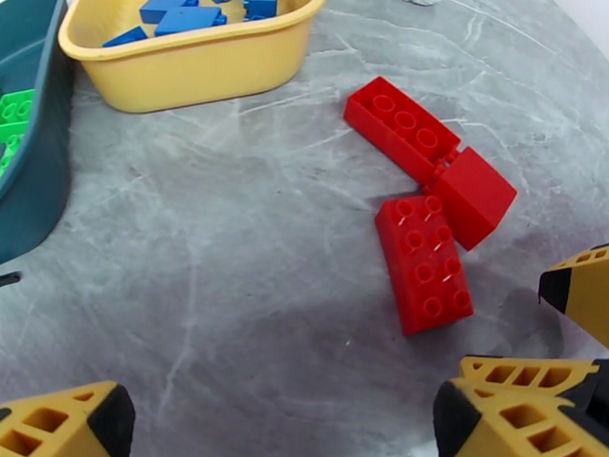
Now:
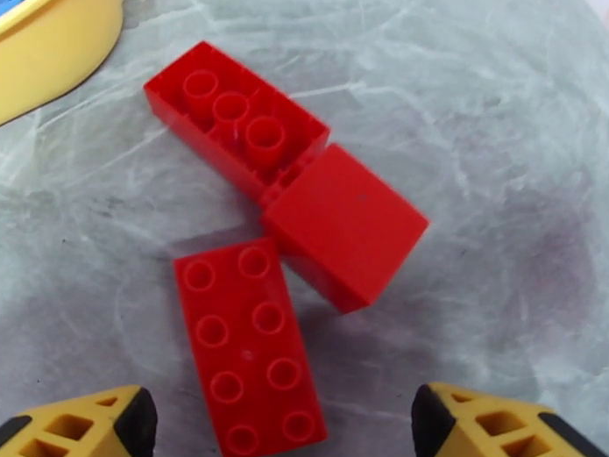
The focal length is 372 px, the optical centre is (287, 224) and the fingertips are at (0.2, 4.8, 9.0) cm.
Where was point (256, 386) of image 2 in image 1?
[438, 273]
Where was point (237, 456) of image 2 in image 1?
[429, 319]
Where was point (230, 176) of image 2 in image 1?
[403, 162]
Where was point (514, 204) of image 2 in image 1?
[556, 202]
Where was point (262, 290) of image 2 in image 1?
[439, 219]
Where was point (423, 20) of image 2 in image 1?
[496, 79]
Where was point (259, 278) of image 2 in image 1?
[437, 212]
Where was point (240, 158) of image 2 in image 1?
[416, 149]
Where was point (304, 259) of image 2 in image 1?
[456, 208]
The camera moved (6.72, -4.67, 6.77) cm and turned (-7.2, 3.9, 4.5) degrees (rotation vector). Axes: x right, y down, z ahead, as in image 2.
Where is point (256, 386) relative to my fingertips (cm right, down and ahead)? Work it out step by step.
In image 1: (438, 273)
Lens distortion: small
With the camera's turn undone = (438, 273) rotated by (7.2, -3.9, -4.5) degrees = (410, 215)
Shift in y = 215 - 386 = -171 px
Pixels from centre = 215 - 224 = -9 px
Depth = (focal length * move down - pixels from centre * move ahead) / shift = (372 * (-4.67) - (-9) * 6.77) / (-171) = (-1737.24 - (-60.93)) / (-171) = -1676.31 / (-171) = 9.8 cm
Right of the camera ≈ -0.9 cm
Down from the camera ≈ 4.6 cm
Offset = (right, down, depth) - fingertips = (-0.9, 4.6, 9.8) - (0.2, 4.8, 9.0) = (-1.1, -0.2, 0.8) cm
Between the fingers? maybe
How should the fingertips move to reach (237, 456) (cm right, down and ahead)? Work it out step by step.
In image 1: (429, 319)
Lens distortion: too large to triangulate
Estimated depth ≈ 8.8 cm
Right of the camera ≈ -1.4 cm
Down from the camera ≈ 6.5 cm
Offset = (right, down, depth) - fingertips = (-1.4, 6.5, 8.8) - (0.2, 4.8, 9.0) = (-1.6, 1.7, -0.2) cm
Between the fingers? maybe
